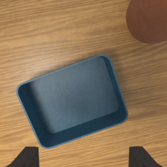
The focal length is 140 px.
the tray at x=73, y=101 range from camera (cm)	21
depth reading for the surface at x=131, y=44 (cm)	20
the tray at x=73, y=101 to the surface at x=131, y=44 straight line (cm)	11
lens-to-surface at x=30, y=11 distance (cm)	19
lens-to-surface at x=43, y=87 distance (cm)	20
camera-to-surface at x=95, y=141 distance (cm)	22
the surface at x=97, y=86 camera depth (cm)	20
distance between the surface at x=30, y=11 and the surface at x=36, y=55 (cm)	6
